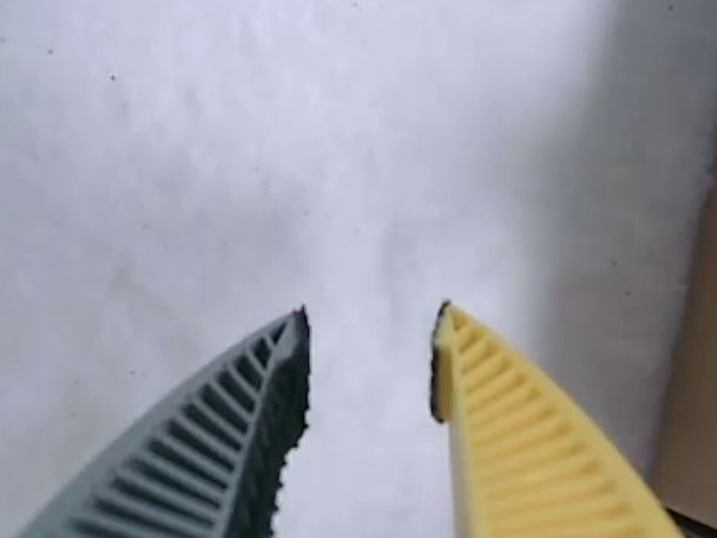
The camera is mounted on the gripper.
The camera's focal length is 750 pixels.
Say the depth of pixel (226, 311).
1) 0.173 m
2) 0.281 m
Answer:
1
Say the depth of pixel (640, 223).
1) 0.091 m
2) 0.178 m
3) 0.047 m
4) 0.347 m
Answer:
2
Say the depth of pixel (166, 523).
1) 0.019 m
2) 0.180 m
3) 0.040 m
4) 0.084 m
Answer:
4
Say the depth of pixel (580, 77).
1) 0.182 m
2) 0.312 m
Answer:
1
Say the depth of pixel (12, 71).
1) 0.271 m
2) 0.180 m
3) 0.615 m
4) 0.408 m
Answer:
2
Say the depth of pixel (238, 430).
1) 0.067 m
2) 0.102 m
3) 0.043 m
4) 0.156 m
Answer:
2
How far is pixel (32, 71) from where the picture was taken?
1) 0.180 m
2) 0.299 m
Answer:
1
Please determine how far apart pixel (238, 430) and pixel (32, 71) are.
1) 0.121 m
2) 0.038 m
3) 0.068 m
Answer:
1
